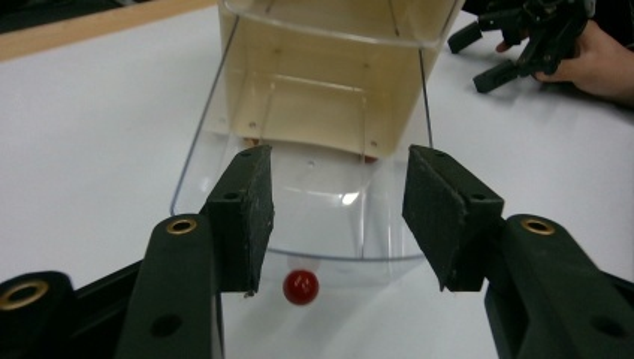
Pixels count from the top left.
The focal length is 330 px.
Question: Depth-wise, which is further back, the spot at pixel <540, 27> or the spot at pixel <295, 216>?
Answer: The spot at pixel <540, 27>.

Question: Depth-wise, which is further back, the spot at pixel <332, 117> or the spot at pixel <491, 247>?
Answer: The spot at pixel <332, 117>.

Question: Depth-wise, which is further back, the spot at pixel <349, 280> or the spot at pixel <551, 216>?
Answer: The spot at pixel <551, 216>.

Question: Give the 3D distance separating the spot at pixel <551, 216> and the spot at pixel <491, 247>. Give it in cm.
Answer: 22.7 centimeters.

